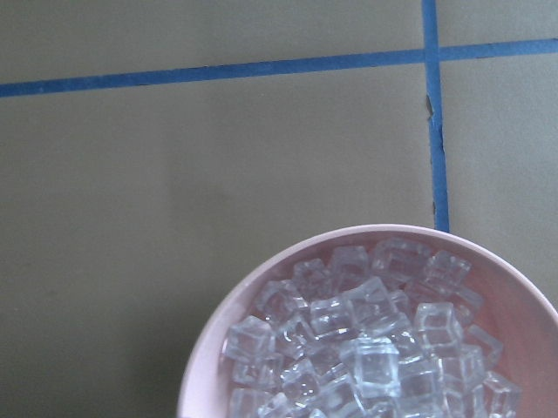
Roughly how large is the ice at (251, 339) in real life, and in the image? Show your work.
Actual size ≈ 3.0 cm
Edges: (227, 334), (274, 345)
Size in the image = √((274 - 227)² + (345 - 334)²) = 48 px
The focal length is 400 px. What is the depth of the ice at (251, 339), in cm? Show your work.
Depth = focal length · actual size / size in the image = 400 · 3.0 / 48 = 25.0 cm
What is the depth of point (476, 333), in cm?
25.3
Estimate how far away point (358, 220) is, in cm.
29.7
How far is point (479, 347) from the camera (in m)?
0.233
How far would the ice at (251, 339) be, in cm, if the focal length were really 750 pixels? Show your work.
Depth = focal length · actual size / size in the image = 750 · 3.0 / 48 = 46.9 cm
